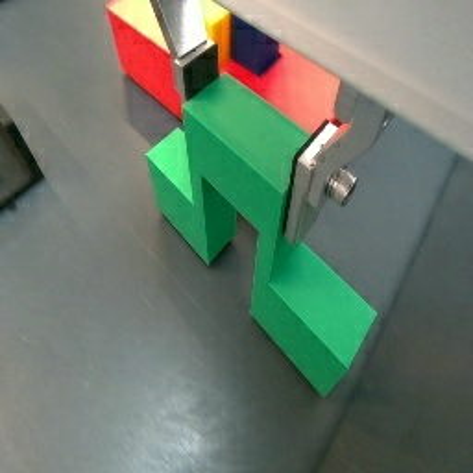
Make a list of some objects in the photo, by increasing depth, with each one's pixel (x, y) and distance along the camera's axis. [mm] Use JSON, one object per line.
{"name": "dark blue block", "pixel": [252, 48], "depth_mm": 222}
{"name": "red box", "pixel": [300, 89], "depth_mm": 225}

